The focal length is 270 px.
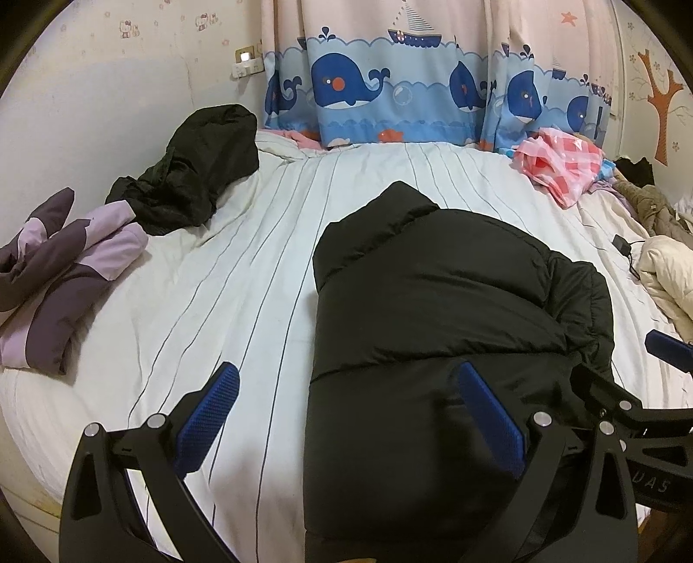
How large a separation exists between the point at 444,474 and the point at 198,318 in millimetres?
408

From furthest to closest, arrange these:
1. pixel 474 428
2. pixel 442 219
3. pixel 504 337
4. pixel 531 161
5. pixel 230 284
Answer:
pixel 531 161, pixel 230 284, pixel 442 219, pixel 504 337, pixel 474 428

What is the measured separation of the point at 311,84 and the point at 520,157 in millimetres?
796

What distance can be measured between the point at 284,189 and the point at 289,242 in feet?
0.923

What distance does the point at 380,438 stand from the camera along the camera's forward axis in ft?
0.417

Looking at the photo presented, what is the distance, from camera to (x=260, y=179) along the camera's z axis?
747 millimetres

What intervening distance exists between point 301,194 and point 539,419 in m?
0.721

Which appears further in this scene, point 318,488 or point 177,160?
point 177,160

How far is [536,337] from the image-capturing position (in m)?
0.147

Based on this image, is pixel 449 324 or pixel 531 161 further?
pixel 531 161

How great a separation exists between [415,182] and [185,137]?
0.658m

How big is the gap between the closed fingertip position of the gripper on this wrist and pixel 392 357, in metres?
0.041

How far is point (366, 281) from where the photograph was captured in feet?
0.704

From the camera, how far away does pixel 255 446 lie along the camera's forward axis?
23.6 centimetres

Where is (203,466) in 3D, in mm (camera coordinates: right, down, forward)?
(-153, 188, 207)

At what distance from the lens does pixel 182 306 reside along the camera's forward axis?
0.403 m

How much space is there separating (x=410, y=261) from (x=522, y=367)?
0.372ft

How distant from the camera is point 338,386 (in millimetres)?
167

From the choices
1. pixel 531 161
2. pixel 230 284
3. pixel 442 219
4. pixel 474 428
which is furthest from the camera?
pixel 531 161

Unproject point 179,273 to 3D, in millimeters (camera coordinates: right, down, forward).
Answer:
(-343, -32, 470)

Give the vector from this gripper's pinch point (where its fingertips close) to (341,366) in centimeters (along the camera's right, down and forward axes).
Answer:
(-0.4, 1.7, 4.6)

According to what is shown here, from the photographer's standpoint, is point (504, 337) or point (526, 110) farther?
point (526, 110)

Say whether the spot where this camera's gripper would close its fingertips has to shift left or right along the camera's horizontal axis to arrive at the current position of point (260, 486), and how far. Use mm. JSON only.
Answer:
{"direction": "left", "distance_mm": 86}

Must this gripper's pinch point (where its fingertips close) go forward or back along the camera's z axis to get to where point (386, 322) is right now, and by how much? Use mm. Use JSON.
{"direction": "forward", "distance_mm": 45}

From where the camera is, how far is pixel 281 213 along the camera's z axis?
637 mm

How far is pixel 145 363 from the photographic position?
1.005 feet

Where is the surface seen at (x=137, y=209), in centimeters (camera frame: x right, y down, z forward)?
(-45.8, -17.4, 42.8)
